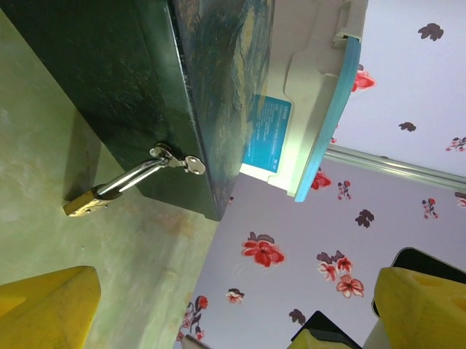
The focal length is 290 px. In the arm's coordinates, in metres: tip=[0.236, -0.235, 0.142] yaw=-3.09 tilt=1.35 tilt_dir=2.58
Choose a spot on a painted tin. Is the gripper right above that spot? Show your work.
Painted tin: pixel (110, 65)
Going straight down, the gripper lands: left of the image
Gap right in the image: about 0.067 m
Gap up in the image: about 0.005 m
Image right, in the arm's axes = (cos(yaw), sin(yaw)) = (cos(-3.09), sin(-3.09)) = (-0.999, -0.052)
Image up, in the arm's axes = (-sin(yaw), cos(yaw)) = (0.052, -0.999)
Move = gap right * image right + gap up * image up = 0.067 * (-0.999, -0.052) + 0.005 * (0.052, -0.999) = (-0.067, -0.008) m
New position = tip + move = (0.236, -0.235) + (-0.067, -0.008) = (0.169, -0.243) m
Distance to move = sqrt((-0.067)^2 + (-0.008)^2) = 0.067 m
Lined up (within 0.02 m)? 0.067 >= 0.02, so no
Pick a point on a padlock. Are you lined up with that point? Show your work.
Padlock: pixel (86, 204)
Going straight down, the gripper lands: left of the image
Gap right in the image: about 0.019 m
Gap up in the image: about -0.072 m
Image right, in the arm's axes = (cos(yaw), sin(yaw)) = (cos(-3.09), sin(-3.09)) = (-0.999, -0.052)
Image up, in the arm's axes = (-sin(yaw), cos(yaw)) = (0.052, -0.999)
Move = gap right * image right + gap up * image up = 0.019 * (-0.999, -0.052) + (-0.072) * (0.052, -0.999) = (-0.023, 0.071) m
New position = tip + move = (0.236, -0.235) + (-0.023, 0.071) = (0.213, -0.164) m
Distance to move = sqrt((-0.023)^2 + 0.071^2) = 0.075 m
Lined up (within 0.02 m)? 0.075 >= 0.02, so no
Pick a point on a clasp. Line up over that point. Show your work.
Clasp: pixel (175, 161)
Going straight down, the gripper lands: left of the image
Gap right in the image: about 0.062 m
Gap up in the image: about -0.064 m
Image right, in the arm's axes = (cos(yaw), sin(yaw)) = (cos(-3.09), sin(-3.09)) = (-0.999, -0.052)
Image up, in the arm's axes = (-sin(yaw), cos(yaw)) = (0.052, -0.999)
Move = gap right * image right + gap up * image up = 0.062 * (-0.999, -0.052) + (-0.064) * (0.052, -0.999) = (-0.065, 0.061) m
New position = tip + move = (0.236, -0.235) + (-0.065, 0.061) = (0.171, -0.174) m
Distance to move = sqrt((-0.065)^2 + 0.061^2) = 0.089 m
Already lined up (within 0.02 m)? 0.089 >= 0.02, so no
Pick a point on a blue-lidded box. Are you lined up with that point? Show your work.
Blue-lidded box: pixel (320, 123)
Going straight down, the gripper lands: left of the image
Gap right in the image: about 0.247 m
Gap up in the image: about -0.224 m
Image right, in the arm's axes = (cos(yaw), sin(yaw)) = (cos(-3.09), sin(-3.09)) = (-0.999, -0.052)
Image up, in the arm's axes = (-sin(yaw), cos(yaw)) = (0.052, -0.999)
Move = gap right * image right + gap up * image up = 0.247 * (-0.999, -0.052) + (-0.224) * (0.052, -0.999) = (-0.258, 0.211) m
New position = tip + move = (0.236, -0.235) + (-0.258, 0.211) = (-0.022, -0.024) m
Distance to move = sqrt((-0.258)^2 + 0.211^2) = 0.333 m
Lined up (within 0.02 m)? 0.333 >= 0.02, so no
